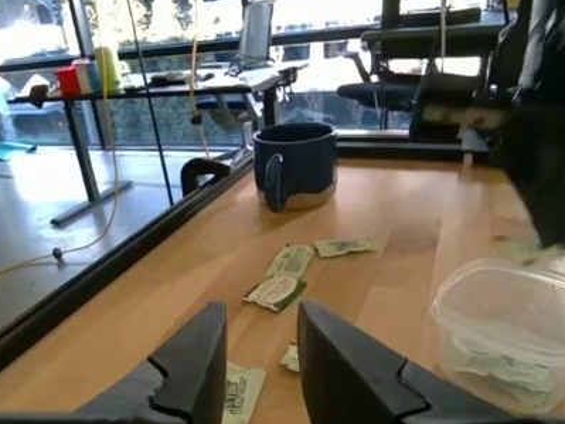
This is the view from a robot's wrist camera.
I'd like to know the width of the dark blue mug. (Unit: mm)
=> about 101 millimeters
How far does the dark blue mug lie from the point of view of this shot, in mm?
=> about 534 millimeters
